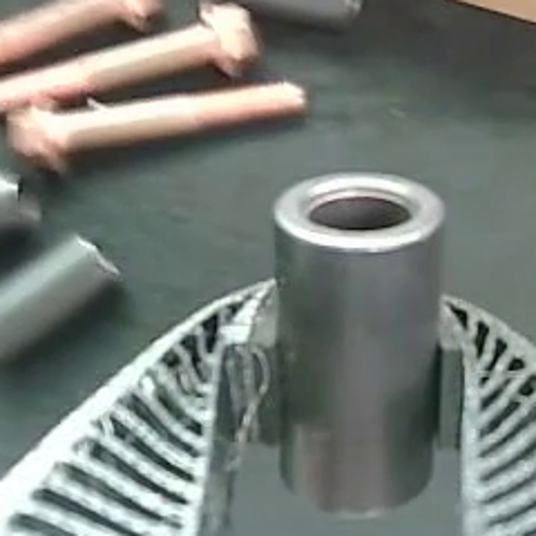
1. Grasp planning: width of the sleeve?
1.9 centimetres
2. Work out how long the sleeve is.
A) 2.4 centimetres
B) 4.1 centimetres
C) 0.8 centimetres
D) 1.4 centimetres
B
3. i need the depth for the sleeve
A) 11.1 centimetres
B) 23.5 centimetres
A
